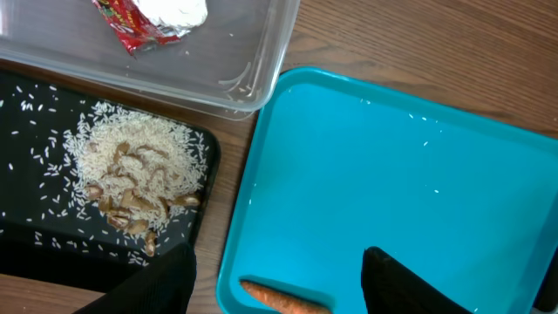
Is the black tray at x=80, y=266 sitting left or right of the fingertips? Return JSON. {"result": "left"}
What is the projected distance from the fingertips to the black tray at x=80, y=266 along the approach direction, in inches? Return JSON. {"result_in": 6.0}
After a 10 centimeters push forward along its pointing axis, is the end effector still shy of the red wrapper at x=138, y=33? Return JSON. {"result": true}
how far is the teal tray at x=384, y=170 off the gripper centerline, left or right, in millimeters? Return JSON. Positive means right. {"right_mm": 122}
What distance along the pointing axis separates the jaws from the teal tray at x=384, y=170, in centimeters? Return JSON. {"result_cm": 21.9}
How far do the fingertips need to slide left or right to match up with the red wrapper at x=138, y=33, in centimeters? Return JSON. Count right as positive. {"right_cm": -11.9}
